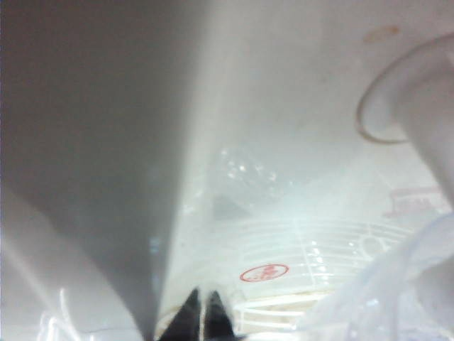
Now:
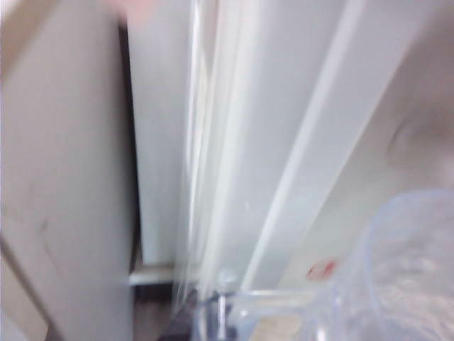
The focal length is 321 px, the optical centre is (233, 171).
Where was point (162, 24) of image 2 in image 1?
out of view
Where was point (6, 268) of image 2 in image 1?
out of view
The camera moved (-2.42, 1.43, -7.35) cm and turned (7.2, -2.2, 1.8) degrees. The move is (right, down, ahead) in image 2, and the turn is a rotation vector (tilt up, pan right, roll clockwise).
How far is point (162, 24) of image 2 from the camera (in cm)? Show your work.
Match in image 1: out of view, so can't triangulate
Depth ≈ 35.1 cm
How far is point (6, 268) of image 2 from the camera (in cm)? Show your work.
Match in image 1: out of view, so can't triangulate
Depth ≈ 17.8 cm
